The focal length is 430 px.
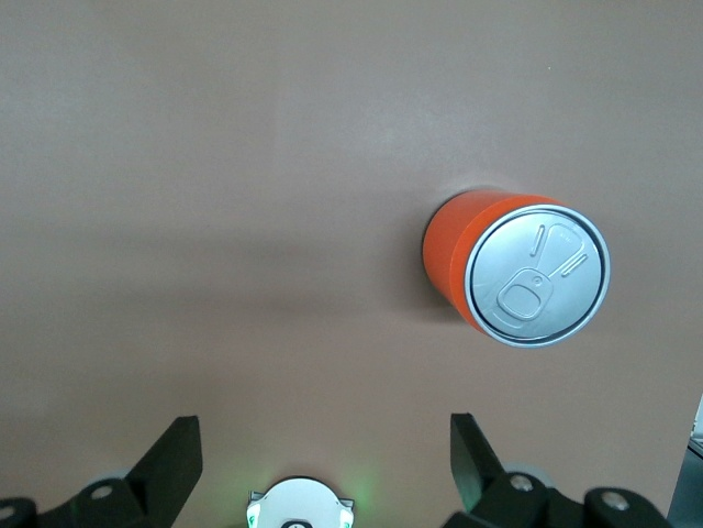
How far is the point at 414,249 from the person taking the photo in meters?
0.671

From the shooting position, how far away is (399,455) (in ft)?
2.464

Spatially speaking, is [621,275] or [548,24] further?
[621,275]

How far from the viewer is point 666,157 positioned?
0.643 m

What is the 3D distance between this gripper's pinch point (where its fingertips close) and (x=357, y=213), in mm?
513

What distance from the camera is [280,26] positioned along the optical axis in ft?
1.957

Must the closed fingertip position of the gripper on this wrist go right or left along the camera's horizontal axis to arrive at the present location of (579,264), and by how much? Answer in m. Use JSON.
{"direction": "right", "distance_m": 0.260}

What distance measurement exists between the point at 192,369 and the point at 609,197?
72.5 cm

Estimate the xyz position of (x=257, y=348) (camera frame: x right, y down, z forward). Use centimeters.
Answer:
(-16.0, 13.6, 70.3)

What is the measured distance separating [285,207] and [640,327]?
61.8 cm

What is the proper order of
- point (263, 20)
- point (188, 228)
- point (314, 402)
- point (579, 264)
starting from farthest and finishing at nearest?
point (314, 402) → point (188, 228) → point (263, 20) → point (579, 264)

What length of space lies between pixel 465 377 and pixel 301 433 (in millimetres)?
299

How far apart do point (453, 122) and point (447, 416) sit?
0.485m

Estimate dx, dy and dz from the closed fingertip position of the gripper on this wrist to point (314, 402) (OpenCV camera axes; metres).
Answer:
(-0.057, 0.173, 0.562)

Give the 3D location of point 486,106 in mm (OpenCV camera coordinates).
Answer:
(194, -235, 624)

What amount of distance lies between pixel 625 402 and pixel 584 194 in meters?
0.375

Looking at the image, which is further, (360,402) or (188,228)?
(360,402)

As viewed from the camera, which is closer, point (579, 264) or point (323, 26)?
point (579, 264)

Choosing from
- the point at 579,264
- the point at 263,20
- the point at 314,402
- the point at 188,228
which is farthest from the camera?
the point at 314,402

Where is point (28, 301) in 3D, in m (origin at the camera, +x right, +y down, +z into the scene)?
(-0.527, 0.058, 0.680)

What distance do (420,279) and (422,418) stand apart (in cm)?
24.8

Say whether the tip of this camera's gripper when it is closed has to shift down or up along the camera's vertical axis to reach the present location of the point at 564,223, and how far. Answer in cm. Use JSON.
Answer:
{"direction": "up", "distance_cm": 10.5}

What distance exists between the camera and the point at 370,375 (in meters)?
0.717

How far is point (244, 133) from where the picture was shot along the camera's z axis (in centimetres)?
62.8

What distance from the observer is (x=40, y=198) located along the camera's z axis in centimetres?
64.5

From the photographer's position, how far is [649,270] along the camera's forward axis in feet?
2.238

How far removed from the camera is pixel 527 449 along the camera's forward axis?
75.2 centimetres
